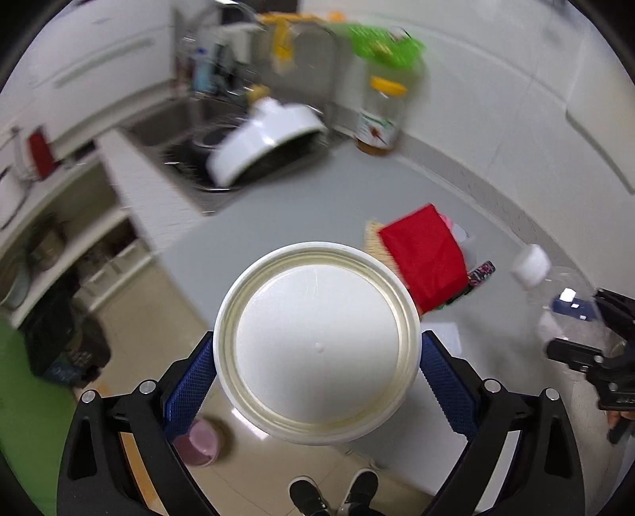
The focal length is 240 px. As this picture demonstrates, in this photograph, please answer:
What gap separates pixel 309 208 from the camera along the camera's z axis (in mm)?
368

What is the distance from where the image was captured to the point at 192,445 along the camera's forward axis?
2.234 feet

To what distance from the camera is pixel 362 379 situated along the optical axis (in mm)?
107

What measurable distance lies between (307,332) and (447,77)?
55.1cm

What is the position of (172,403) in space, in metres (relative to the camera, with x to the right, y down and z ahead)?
(-0.051, 0.047, 0.063)

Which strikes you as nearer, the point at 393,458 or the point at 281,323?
the point at 281,323

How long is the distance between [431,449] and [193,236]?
40.3cm

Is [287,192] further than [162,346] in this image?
No

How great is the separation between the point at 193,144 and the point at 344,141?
0.359 m

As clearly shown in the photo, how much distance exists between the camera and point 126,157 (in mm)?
424

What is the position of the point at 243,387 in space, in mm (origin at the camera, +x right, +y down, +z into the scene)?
(-36, 56, 102)

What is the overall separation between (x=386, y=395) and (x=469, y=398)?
47 mm

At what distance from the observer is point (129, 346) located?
906 mm

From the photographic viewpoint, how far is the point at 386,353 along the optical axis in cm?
11.1

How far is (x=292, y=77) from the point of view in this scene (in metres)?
0.564

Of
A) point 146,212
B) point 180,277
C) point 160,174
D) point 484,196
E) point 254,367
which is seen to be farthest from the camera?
point 484,196

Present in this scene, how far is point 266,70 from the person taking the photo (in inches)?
23.19

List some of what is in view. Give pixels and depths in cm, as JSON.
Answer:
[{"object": "grey countertop", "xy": [310, 198], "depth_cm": 38.3}, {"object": "white pot", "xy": [270, 139], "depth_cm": 31.7}, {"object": "pink cup", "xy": [199, 443], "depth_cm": 69.0}, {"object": "jar", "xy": [381, 115], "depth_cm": 41.6}, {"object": "round white plastic container", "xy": [316, 343], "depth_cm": 11.2}]
